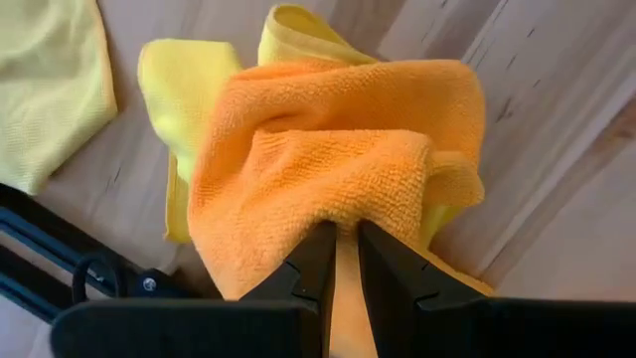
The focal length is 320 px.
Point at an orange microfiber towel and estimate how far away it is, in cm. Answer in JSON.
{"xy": [341, 144], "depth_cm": 12.3}
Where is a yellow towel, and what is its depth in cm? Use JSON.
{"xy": [58, 105], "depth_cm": 21.7}
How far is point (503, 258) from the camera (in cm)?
20.4
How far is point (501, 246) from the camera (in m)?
0.20
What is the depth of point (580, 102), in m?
0.18
